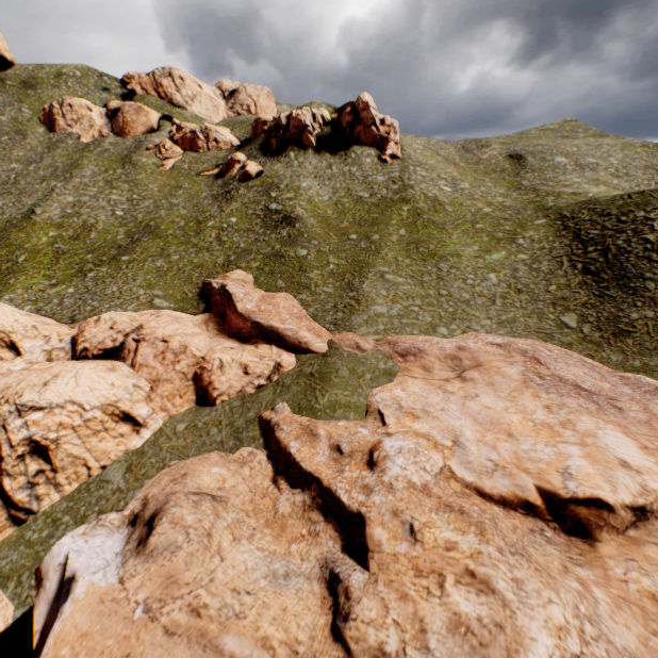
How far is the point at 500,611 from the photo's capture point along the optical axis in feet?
36.5

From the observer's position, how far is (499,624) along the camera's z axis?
1086cm

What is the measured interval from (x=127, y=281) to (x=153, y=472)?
25.5m

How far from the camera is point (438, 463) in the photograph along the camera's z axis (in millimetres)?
17547

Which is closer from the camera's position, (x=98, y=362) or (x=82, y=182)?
(x=98, y=362)

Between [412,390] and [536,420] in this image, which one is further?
[412,390]

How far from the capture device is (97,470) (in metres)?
23.7

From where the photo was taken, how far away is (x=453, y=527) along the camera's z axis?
1383cm

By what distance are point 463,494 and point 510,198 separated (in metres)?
45.4

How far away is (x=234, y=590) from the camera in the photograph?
12999 mm

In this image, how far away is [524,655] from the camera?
10.2 m

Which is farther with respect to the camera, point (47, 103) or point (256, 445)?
point (47, 103)

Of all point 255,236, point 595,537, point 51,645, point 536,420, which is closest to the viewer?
point 51,645

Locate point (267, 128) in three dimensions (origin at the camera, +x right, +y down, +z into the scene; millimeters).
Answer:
(-11601, -38153, 64459)

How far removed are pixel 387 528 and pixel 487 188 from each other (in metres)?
51.6

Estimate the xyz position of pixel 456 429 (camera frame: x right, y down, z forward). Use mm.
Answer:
(7371, 5808, 19685)

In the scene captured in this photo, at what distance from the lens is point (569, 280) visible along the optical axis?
30.0 m

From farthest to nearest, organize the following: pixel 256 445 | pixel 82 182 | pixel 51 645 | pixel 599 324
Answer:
pixel 82 182, pixel 599 324, pixel 256 445, pixel 51 645

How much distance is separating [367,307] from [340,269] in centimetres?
739

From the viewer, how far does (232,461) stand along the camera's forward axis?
71.0ft

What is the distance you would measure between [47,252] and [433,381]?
52.9 metres

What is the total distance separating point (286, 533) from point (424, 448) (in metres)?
8.04

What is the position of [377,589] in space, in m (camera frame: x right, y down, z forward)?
(1.76, 9.45, 12.45)
